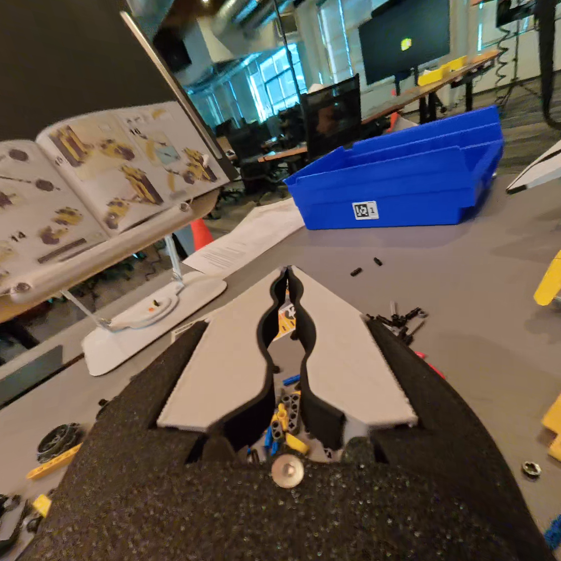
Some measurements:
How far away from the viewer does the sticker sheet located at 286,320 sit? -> 0.323 m
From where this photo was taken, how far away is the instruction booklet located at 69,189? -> 0.324 m
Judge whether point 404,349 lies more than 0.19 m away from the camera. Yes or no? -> No
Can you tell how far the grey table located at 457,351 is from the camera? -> 0.209 m
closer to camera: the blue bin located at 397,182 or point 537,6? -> The blue bin located at 397,182
